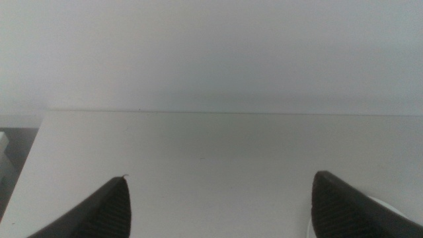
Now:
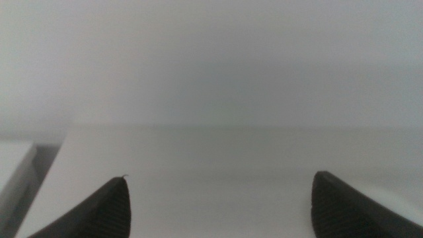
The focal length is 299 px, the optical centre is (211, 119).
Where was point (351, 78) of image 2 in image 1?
[365, 61]
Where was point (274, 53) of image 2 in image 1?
[281, 33]
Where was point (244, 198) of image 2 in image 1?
[237, 198]
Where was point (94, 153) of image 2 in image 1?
[75, 140]
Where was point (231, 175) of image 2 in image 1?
[225, 170]
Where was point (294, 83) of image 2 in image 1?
[301, 66]
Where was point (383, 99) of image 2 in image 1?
[396, 84]
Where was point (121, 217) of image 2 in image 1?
on the gripper
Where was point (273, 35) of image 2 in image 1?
[282, 12]
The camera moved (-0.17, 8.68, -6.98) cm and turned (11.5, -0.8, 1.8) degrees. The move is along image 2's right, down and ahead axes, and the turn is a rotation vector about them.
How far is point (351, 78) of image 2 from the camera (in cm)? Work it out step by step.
Same point in image 1: (365, 61)
Lens distortion: small
With the camera's turn undone = (365, 61) rotated by (-11.5, 0.8, -1.8) degrees = (366, 117)
Disparity in y = 117 − 78 = 39 px
Pixels from centre = 117 − 119 = -2 px
Depth = (focal length × move down − pixels from centre × move ahead) / disparity = (299 × 8.68 − (-2) × (-6.98)) / 39 = (2595.32 − 13.96) / 39 = 2581.36 / 39 = 66.2 cm
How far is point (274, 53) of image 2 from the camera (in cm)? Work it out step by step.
Same point in image 1: (281, 33)
Lens distortion: small
With the camera's turn undone = (281, 33) rotated by (-11.5, 0.8, -1.8) degrees = (281, 93)
Disparity in y = 93 − 53 = 40 px
Pixels from centre = 93 − 119 = -26 px
Depth = (focal length × move down − pixels from centre × move ahead) / disparity = (299 × 8.68 − (-26) × (-6.98)) / 40 = (2595.32 − 181.48) / 40 = 2413.84 / 40 = 60.3 cm
